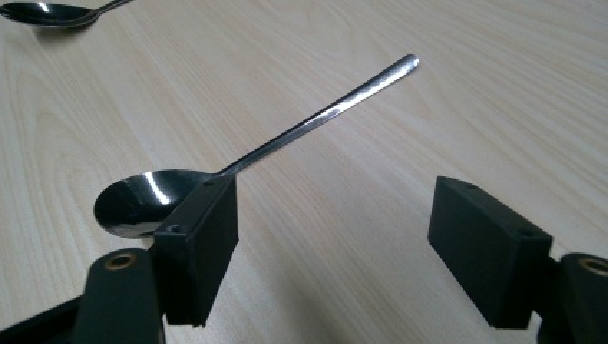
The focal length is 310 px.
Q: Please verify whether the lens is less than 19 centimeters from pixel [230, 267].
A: yes
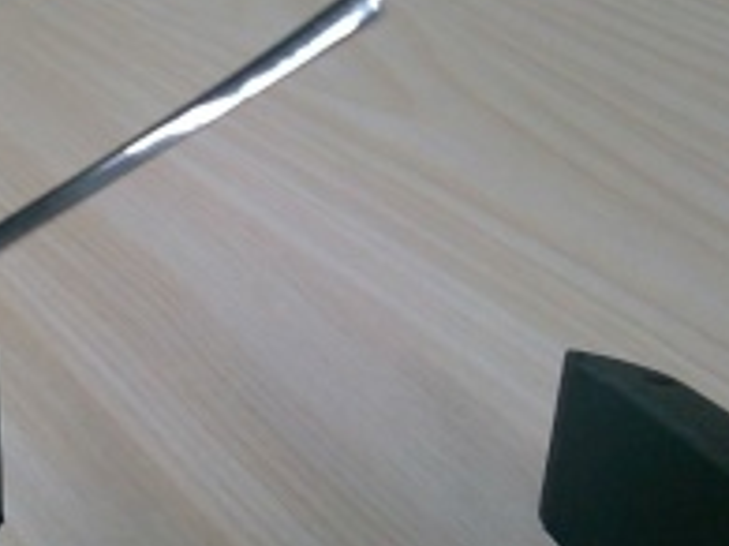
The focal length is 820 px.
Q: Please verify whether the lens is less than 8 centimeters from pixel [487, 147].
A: no
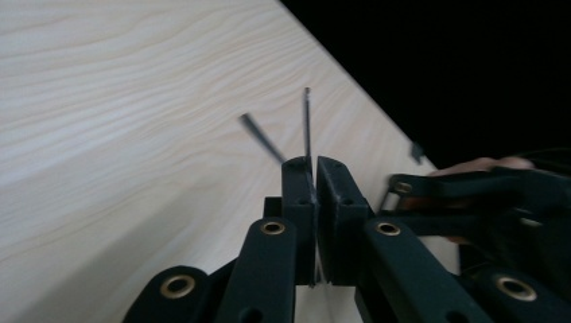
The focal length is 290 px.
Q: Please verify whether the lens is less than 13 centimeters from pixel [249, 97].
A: no
